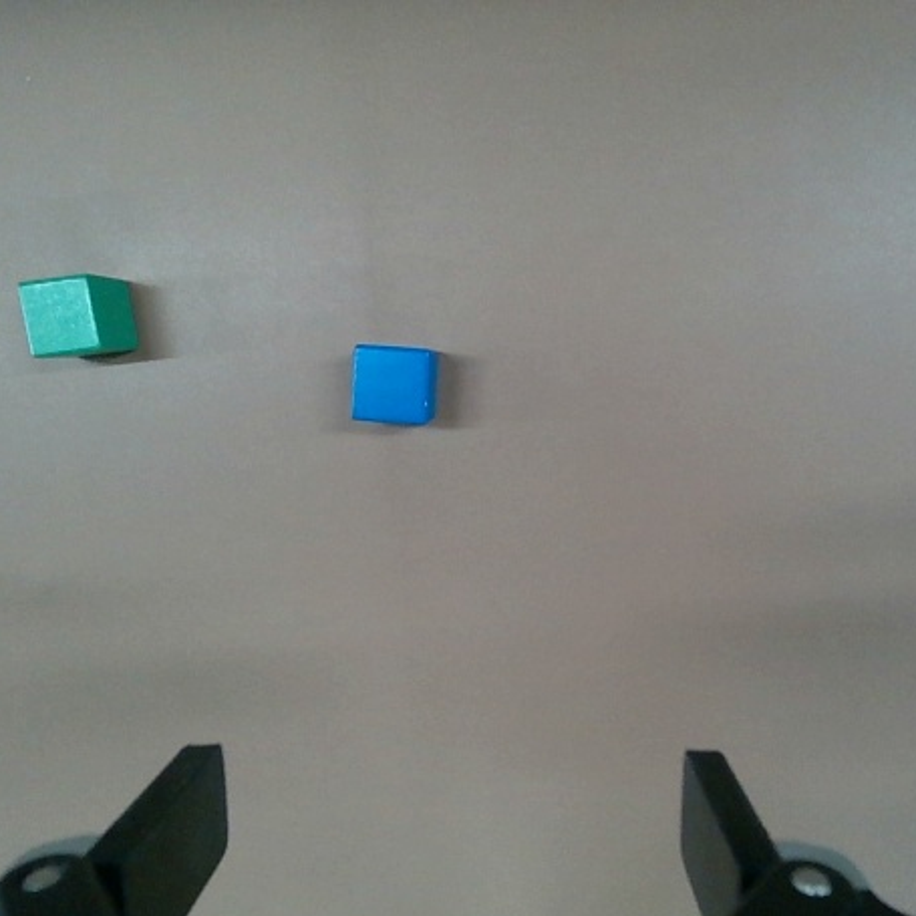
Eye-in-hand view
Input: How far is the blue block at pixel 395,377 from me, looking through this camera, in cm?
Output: approximately 50.3 cm
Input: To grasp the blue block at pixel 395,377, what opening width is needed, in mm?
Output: approximately 54 mm
